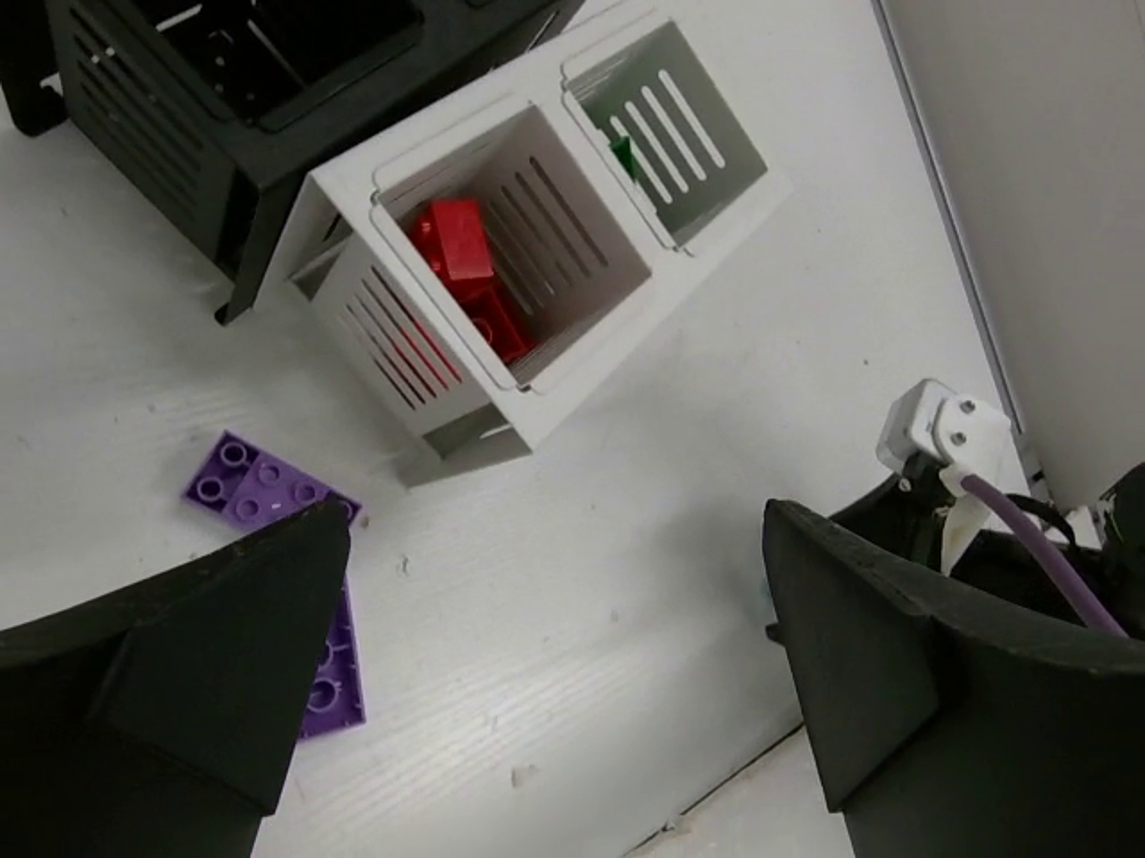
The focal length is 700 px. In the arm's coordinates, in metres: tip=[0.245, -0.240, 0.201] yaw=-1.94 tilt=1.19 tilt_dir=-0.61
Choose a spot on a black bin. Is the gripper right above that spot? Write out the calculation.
Black bin: at (161, 126)
Going straight down, the gripper lands at: (341, 561)
Error right in the image ≈ -0.086 m
Error up in the image ≈ 0.130 m
Image right, in the arm's axes = (cos(yaw), sin(yaw)) = (cos(-1.94), sin(-1.94)) = (-0.361, -0.933)
Image up, in the arm's axes = (-sin(yaw), cos(yaw)) = (0.933, -0.361)
Move = error right × image right + error up × image up = -0.086 × (-0.361, -0.933) + 0.130 × (0.933, -0.361) = (0.152, 0.033) m
Target = tip + move = (0.245, -0.240) + (0.152, 0.033) = (0.397, -0.207) m
Distance to move = √(0.152² + 0.033²) = 0.156 m
Lined up (within 0.02 m)? 0.156 ≥ 0.02, so no
